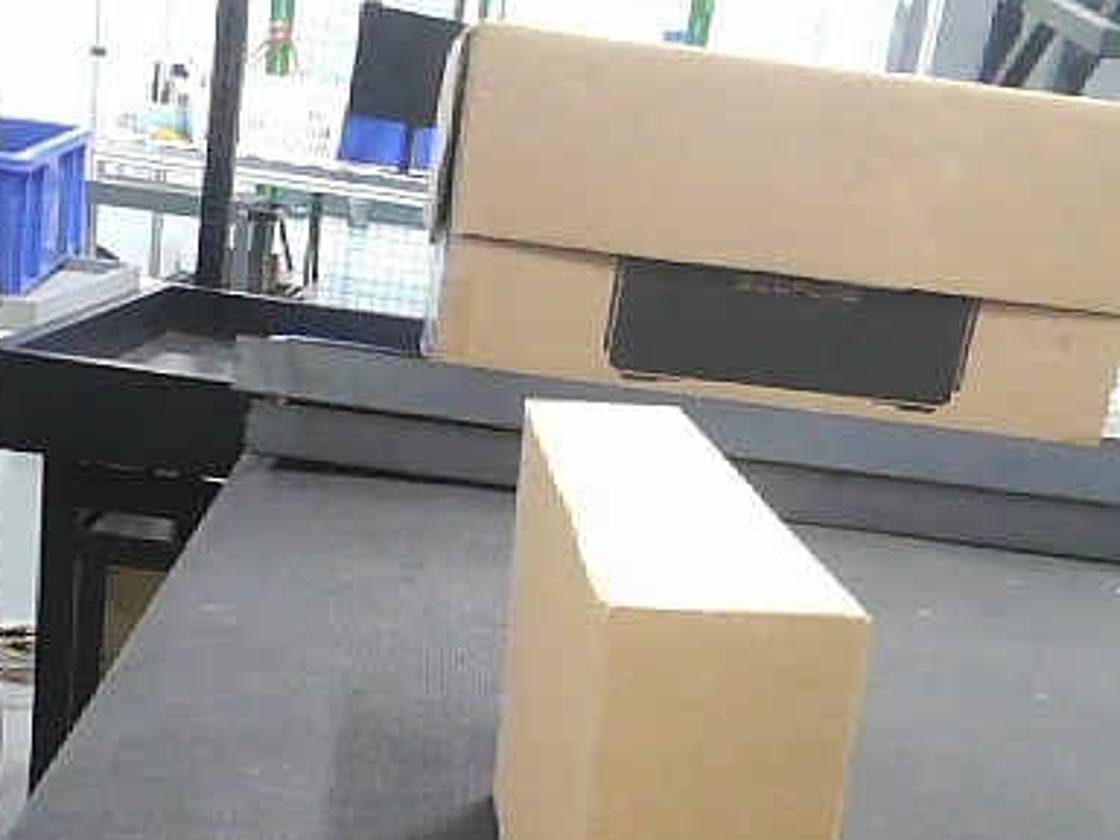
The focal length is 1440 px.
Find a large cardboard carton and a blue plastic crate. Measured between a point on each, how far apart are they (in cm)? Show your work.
Large cardboard carton: pixel (885, 246), depth: about 95.6 cm
Blue plastic crate: pixel (16, 193), depth: about 159.0 cm
Offset in the image plane: about 77.4 cm
Depth offset = 159.0 - 95.6 = 63.4 cm
Straight-line distance = sqrt(offset in the image plane^2 + depth offset^2) = sqrt(77.4^2 + 63.4^2) = 100.1 cm
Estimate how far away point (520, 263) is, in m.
0.960
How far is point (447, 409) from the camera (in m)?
0.961
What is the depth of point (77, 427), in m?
1.388
